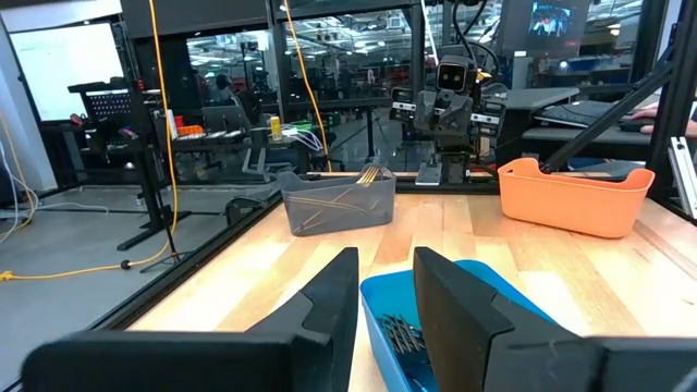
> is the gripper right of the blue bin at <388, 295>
no
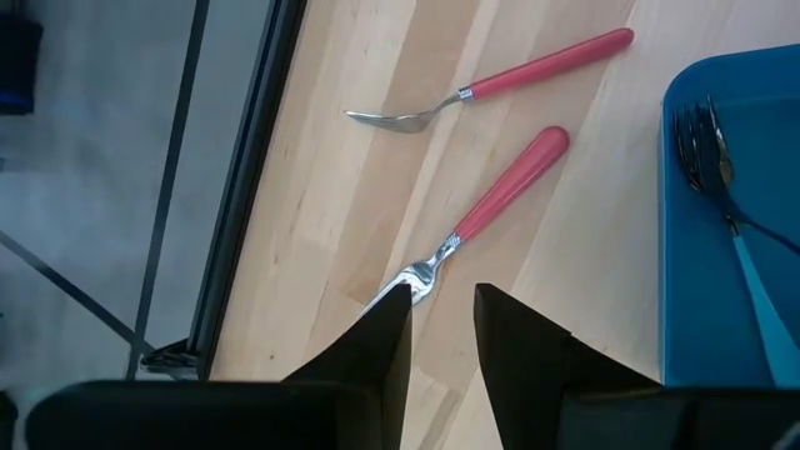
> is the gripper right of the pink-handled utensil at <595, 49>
no
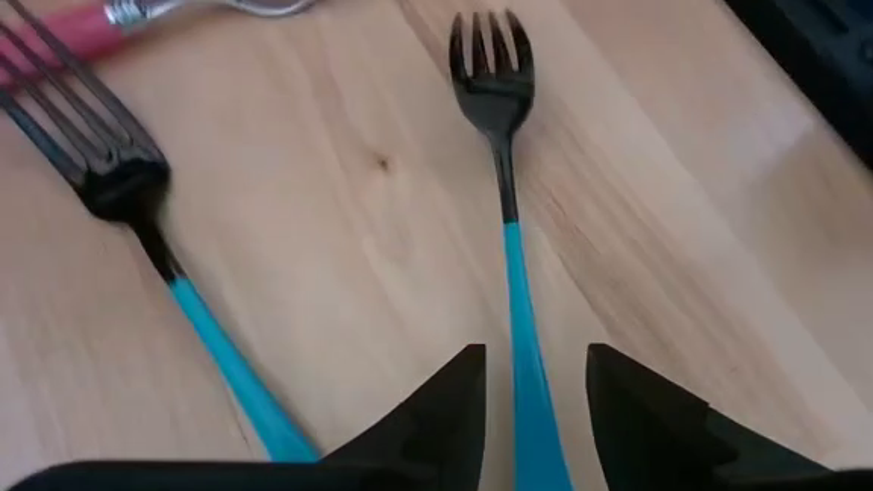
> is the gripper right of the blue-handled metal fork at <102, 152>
yes
